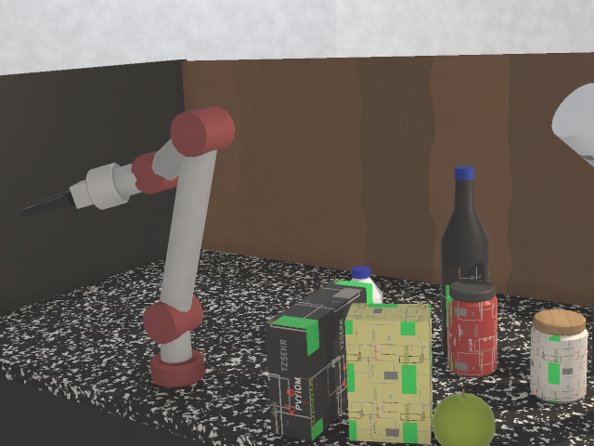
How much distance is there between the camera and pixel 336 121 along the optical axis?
5.983ft

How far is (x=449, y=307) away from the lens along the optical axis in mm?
1295

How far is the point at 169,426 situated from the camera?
1232mm

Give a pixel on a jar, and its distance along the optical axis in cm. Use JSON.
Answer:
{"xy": [559, 356], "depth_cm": 117.7}

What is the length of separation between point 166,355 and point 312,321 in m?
0.31

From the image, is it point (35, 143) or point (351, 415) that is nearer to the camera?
point (351, 415)

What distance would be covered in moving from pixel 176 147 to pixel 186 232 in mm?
128

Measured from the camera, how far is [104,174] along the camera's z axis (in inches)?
54.23

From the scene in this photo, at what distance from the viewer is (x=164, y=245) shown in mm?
2062

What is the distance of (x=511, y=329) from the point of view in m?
1.49

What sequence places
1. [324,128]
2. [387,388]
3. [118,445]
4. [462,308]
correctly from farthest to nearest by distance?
[118,445] > [324,128] > [462,308] > [387,388]

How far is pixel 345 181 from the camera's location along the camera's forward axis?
184.2 cm

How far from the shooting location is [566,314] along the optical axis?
1.21 meters

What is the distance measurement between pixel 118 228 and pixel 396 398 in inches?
39.97

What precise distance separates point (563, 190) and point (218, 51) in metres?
2.05

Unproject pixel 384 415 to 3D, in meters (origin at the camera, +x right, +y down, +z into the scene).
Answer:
(0.112, 0.247, 1.105)

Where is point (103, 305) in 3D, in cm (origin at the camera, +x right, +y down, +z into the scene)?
(-38.9, 16.5, 173.4)

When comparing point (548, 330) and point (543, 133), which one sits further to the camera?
point (543, 133)
